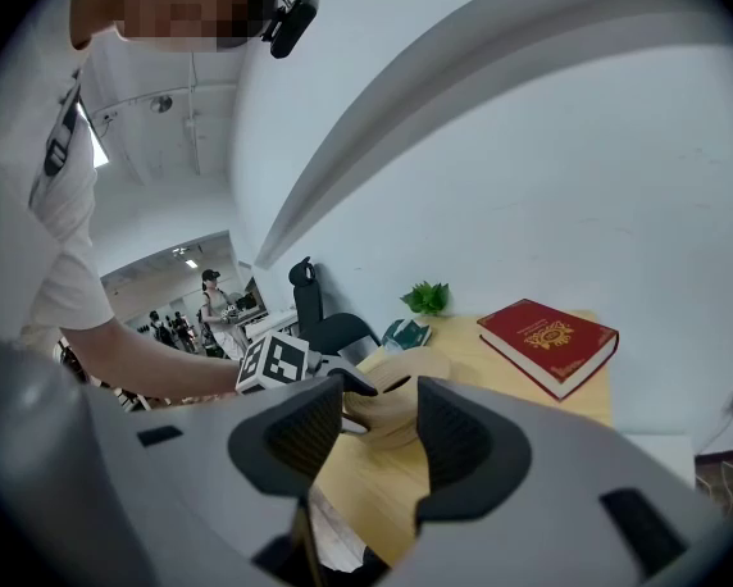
<question>In this picture, how far from the camera is point (226, 180), in m?</question>
<answer>2.67 metres</answer>
<question>Is point (473, 205) or point (317, 248) the nearer one?</question>
<answer>point (473, 205)</answer>
<question>Which is closest to the camera between point (308, 322) and point (277, 330)?</question>
<answer>point (308, 322)</answer>
<question>what is distance between point (336, 332) and point (297, 174)
[m]</question>
<answer>0.84 metres</answer>
<question>Let me check the distance from point (317, 248) to point (277, 330). [m]</question>
<answer>0.91 metres</answer>
<question>Camera distance of point (297, 174), in m?</question>
<answer>0.80 metres</answer>
<question>How far away from the viewer does point (336, 332) sit, in m?</question>
<answer>1.07 metres</answer>
